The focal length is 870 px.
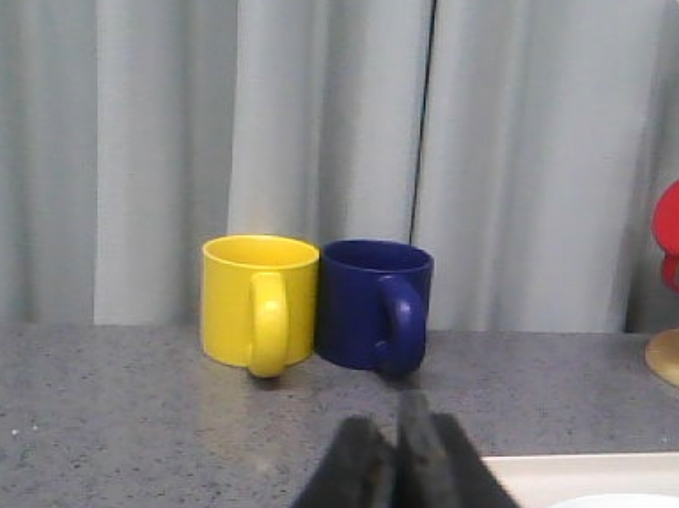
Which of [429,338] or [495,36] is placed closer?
[495,36]

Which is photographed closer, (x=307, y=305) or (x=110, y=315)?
(x=307, y=305)

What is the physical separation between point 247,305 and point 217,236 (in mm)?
120

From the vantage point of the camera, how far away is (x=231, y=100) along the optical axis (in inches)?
27.75

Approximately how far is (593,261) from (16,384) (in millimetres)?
466

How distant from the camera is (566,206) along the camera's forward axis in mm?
729

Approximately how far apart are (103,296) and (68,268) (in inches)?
1.72

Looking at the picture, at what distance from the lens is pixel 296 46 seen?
67.9cm

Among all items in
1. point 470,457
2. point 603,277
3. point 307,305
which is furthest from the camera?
point 603,277

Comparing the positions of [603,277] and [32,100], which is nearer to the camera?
[32,100]

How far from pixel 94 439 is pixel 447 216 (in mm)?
328

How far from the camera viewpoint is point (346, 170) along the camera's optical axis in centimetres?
71.2

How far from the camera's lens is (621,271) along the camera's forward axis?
0.74 meters

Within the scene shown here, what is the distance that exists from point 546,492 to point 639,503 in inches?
2.24

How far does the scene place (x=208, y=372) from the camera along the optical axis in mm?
634

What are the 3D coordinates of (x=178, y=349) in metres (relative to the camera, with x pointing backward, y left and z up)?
(-0.675, 0.123, -0.074)

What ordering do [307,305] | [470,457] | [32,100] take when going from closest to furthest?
[470,457] < [307,305] < [32,100]

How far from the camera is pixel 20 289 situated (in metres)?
0.72

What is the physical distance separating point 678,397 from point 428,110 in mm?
293

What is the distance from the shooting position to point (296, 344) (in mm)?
654

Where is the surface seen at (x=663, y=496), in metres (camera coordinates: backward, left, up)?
(-0.457, -0.174, -0.131)

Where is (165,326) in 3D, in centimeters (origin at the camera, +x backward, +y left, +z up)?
(-71.9, 14.1, -6.0)

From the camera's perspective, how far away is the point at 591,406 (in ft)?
2.03
